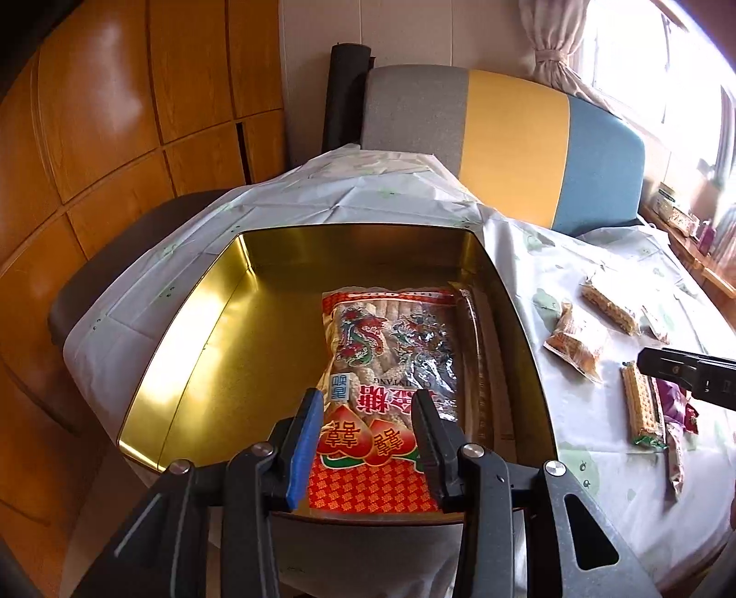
Q1. How far from the camera would you say the point at (513, 475) is?
A) 0.067m
B) 0.031m
A1. A) 0.067m

Q2. How far from the camera would you say the point at (529, 136) is?
A) 0.325m
B) 0.691m
A2. B) 0.691m

Q3. How far from the camera would you say the point at (229, 111) is?
A) 0.797m
B) 1.172m
A3. A) 0.797m

Q4. How far from the camera would you say the point at (376, 143) is?
A) 1.876m
B) 3.915m
C) 0.899m
D) 0.431m
A4. C) 0.899m

